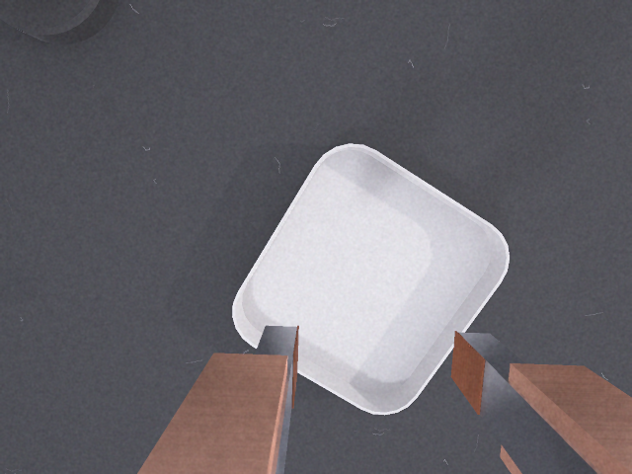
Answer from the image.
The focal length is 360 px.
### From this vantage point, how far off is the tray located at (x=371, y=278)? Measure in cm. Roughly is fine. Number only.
28

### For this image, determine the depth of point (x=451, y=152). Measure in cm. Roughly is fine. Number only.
26

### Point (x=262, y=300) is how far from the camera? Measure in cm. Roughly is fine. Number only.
28

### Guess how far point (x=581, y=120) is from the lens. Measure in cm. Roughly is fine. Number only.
26

